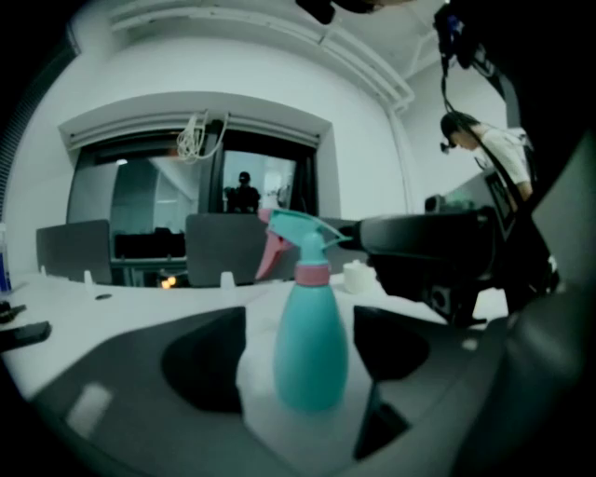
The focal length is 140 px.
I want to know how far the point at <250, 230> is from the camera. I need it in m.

Looks like 0.459m.

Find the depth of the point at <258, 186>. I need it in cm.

The point at <258, 186> sits about 111.9cm away.

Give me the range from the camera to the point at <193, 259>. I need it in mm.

Close to 386mm.

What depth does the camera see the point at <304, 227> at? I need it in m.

Maybe 0.119m.

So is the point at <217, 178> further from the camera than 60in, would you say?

No.

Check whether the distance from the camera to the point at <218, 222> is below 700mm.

Yes.

